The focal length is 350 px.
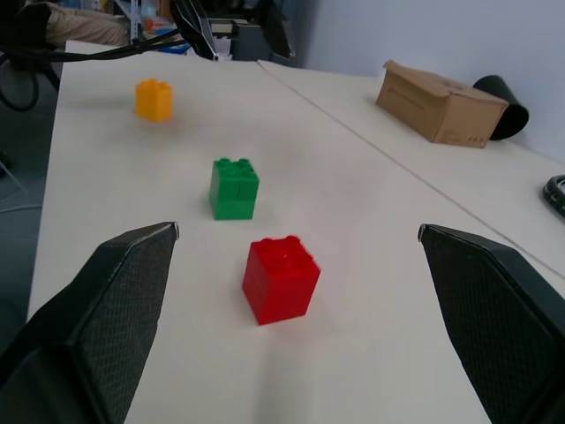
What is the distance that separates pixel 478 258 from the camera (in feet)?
0.240

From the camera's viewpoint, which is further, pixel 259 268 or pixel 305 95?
pixel 305 95

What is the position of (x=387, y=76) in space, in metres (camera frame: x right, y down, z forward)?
(0.214, -0.265, 0.685)

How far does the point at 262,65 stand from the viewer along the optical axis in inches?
31.42

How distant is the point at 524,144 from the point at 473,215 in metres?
0.438

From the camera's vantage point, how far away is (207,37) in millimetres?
284

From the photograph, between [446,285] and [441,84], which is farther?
[441,84]

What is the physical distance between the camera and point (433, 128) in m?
0.565

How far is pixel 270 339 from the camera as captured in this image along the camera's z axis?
186 mm

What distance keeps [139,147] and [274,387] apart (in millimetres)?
262

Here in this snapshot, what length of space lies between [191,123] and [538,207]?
433 mm

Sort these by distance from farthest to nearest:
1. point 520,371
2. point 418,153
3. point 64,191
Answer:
1. point 418,153
2. point 64,191
3. point 520,371

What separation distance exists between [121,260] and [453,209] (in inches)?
14.53

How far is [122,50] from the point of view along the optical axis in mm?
407

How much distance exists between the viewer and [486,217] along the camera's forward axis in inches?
14.47

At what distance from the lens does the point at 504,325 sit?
0.212 feet

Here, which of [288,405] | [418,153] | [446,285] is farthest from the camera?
[418,153]

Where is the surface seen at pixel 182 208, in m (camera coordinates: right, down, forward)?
(-0.074, -0.001, 0.269)

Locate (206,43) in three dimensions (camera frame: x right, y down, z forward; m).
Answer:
(-0.060, -0.138, 0.287)

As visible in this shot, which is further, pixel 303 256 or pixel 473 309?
pixel 303 256

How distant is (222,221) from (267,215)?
39 millimetres

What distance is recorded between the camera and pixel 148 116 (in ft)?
1.286

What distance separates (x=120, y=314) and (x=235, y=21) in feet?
1.043
